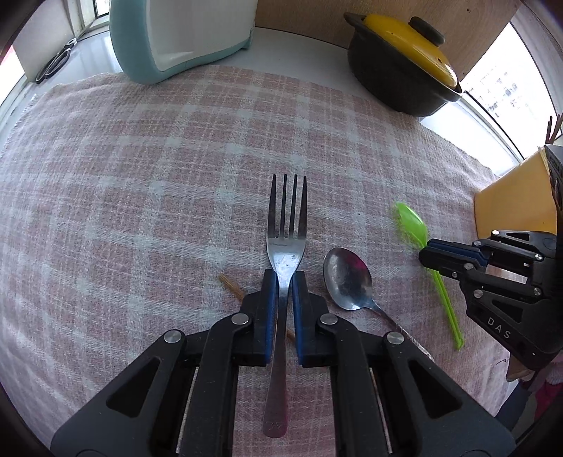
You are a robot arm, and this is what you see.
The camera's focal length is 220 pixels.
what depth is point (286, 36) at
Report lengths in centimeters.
Its depth is about 24 cm.
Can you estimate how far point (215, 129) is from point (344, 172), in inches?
Estimated: 4 in.
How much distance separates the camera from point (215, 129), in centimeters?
15 cm, roughly.
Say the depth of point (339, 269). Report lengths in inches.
Somewhere near 5 in.
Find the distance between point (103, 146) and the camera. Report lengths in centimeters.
Point (103, 146) sits about 13 cm away.
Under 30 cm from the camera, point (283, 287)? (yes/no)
Yes.
